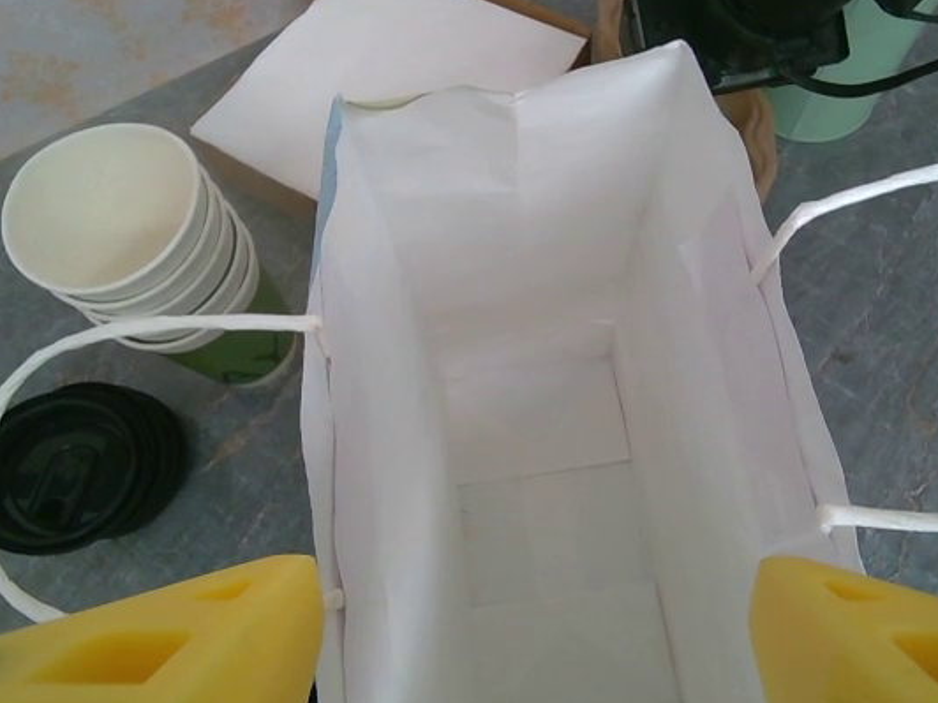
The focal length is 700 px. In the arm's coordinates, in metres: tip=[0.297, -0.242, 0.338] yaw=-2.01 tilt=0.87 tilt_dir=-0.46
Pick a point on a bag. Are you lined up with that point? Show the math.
Bag: pixel (566, 439)
Where the gripper would land, going straight down: (536, 625)
Offset right in the image ≈ 0.020 m
Offset up in the image ≈ 0.106 m
Image right, in the arm's axes = (cos(yaw), sin(yaw)) = (cos(-2.01), sin(-2.01)) = (-0.425, -0.905)
Image up, in the arm's axes = (-sin(yaw), cos(yaw)) = (0.905, -0.425)
Move = offset right × image right + offset up × image up = 0.020 × (-0.425, -0.905) + 0.106 × (0.905, -0.425) = (0.087, -0.063) m
New position = tip + move = (0.297, -0.242) + (0.087, -0.063) = (0.384, -0.305) m
Length of the move = √(0.087² + (-0.063)²) = 0.107 m
Lined up (within 0.02 m)? 0.107 ≥ 0.02, so no
